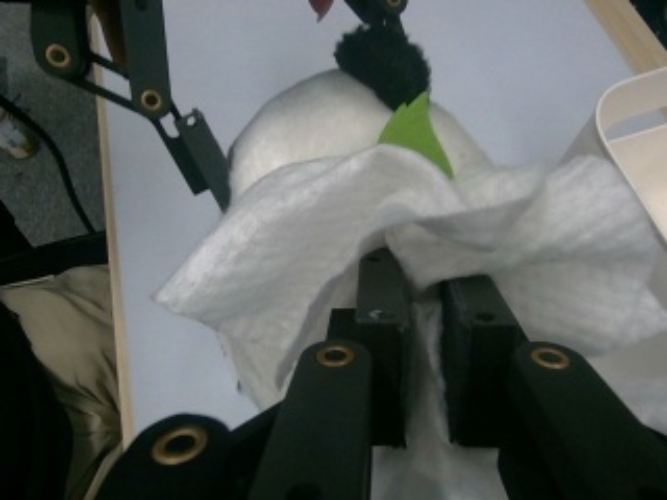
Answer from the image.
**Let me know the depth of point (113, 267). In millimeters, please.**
357

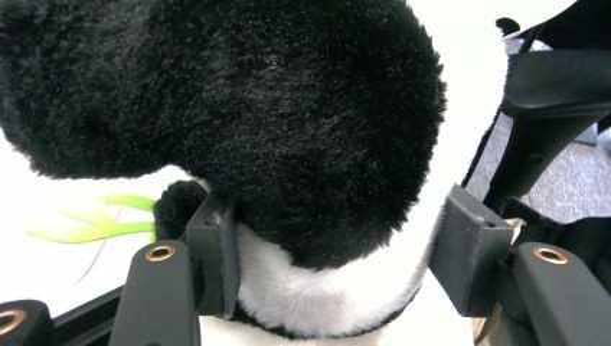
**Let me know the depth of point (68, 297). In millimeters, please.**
242

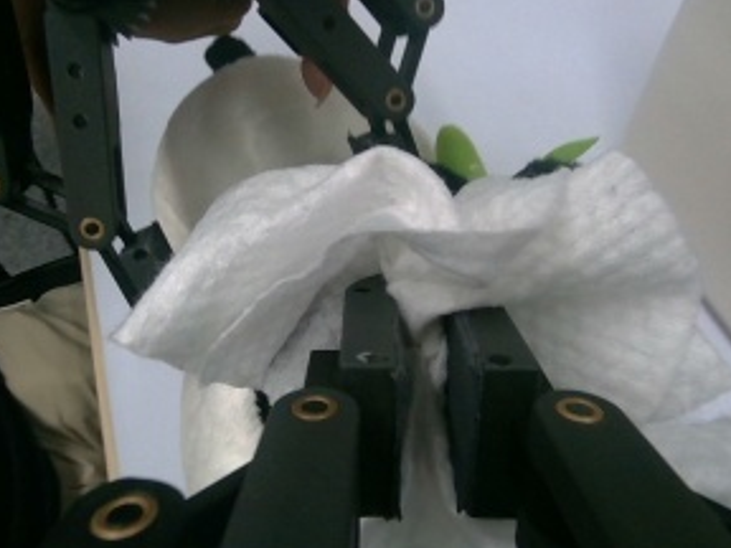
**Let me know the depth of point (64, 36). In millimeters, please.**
110

